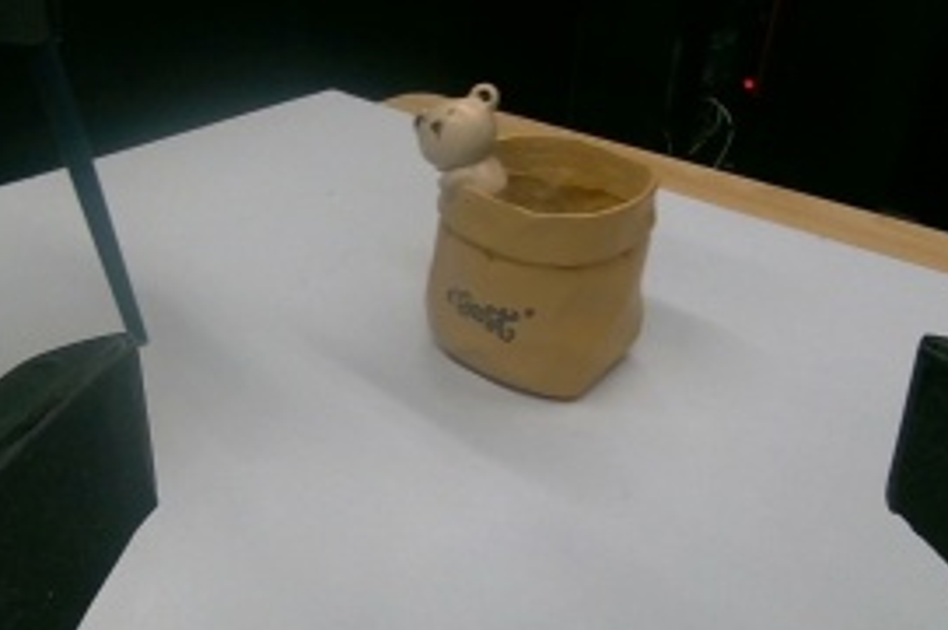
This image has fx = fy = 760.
Prompt: How far away from the viewer does the tan pot near (540, 246) sit?
(1) 6 cm (2) 12 cm (3) 3 cm (4) 25 cm
Response: (4)

Prompt: how wide the tan pot near (540, 246) is?
(1) 2 cm (2) 1 cm (3) 7 cm (4) 4 cm
Response: (3)

